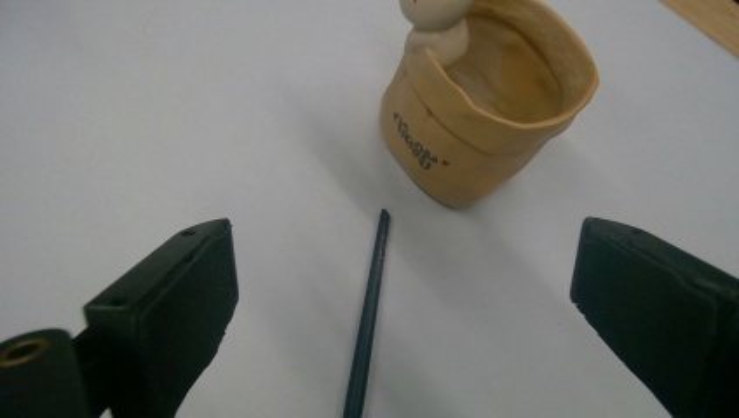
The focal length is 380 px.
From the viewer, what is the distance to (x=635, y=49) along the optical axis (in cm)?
27.6

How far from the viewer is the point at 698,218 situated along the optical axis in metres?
0.224

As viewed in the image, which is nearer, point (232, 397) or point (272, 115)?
point (232, 397)

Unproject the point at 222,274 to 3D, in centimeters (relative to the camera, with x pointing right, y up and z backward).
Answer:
(-3.3, -1.5, -8.6)

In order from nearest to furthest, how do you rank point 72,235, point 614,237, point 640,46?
1. point 614,237
2. point 72,235
3. point 640,46

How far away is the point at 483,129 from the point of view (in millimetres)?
143

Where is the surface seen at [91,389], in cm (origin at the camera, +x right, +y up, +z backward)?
(-4.2, -2.7, -5.7)

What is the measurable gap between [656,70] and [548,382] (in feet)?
0.776

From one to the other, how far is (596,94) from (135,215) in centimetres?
29.1

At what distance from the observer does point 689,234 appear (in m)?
0.219

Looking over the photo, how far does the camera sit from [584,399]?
17.7 cm

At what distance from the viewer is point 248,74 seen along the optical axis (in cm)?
23.2

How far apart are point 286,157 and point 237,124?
0.036 meters

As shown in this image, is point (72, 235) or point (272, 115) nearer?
point (72, 235)

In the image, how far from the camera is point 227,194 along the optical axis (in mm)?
200

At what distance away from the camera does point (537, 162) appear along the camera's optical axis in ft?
0.746

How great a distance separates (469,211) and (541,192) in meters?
0.047

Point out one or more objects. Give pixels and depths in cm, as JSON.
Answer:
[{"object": "cup", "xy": [488, 131], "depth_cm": 14.3}, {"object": "dark green pencil", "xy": [373, 295], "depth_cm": 18.4}]
